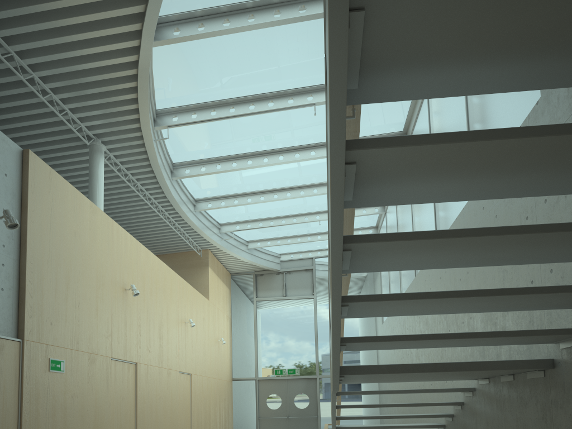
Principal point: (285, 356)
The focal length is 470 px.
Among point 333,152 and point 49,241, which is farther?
point 49,241

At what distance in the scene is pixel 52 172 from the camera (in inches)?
218

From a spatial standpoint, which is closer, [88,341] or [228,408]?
[88,341]

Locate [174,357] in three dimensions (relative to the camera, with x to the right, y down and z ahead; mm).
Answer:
(-2277, 25, 9697)

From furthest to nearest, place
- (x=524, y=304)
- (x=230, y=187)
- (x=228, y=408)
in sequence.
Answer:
(x=228, y=408)
(x=230, y=187)
(x=524, y=304)

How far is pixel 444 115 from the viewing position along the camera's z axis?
6.16m

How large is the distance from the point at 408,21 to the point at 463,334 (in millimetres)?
1987

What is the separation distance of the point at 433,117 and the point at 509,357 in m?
4.26

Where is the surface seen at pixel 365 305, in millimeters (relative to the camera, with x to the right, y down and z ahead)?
(435, -280, 2594)

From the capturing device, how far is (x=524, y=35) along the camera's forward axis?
4.29 feet

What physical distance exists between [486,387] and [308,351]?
1071cm

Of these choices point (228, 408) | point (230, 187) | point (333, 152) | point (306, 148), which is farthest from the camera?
point (228, 408)

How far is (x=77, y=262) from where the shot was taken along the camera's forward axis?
19.7ft

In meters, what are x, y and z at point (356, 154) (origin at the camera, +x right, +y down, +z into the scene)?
(0.24, -0.69, 1.61)

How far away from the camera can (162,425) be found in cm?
884

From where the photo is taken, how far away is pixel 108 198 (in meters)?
9.10

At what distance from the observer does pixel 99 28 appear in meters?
5.01

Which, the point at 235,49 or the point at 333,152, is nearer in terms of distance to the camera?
the point at 333,152

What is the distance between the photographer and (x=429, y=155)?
1.63 m

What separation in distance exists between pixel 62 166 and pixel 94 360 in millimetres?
3624

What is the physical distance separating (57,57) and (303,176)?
221 inches

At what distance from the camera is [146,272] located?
327 inches

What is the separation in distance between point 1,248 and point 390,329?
8905mm
